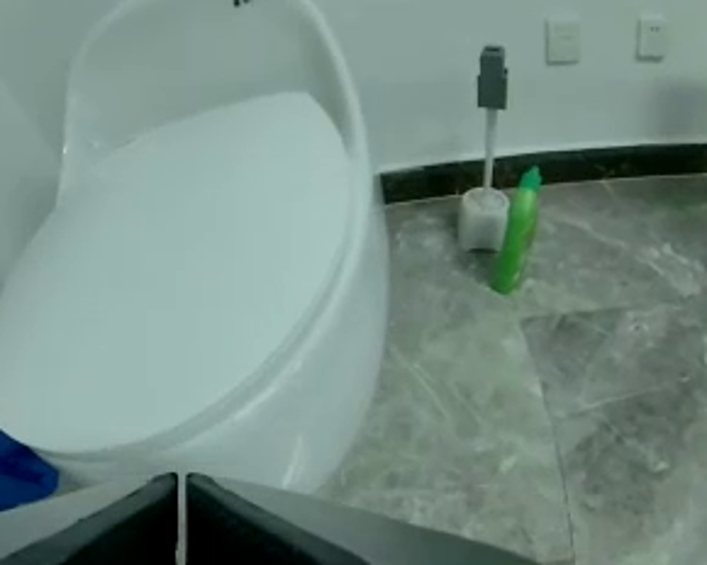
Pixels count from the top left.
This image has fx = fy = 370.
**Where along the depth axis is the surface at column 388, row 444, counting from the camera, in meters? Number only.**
0.592

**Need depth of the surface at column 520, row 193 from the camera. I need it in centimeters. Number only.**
66.2

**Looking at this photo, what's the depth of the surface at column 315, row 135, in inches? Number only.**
14.2

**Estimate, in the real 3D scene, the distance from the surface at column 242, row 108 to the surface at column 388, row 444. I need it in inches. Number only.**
21.0

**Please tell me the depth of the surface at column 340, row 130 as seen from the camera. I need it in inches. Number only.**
15.4

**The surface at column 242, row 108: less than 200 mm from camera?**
no

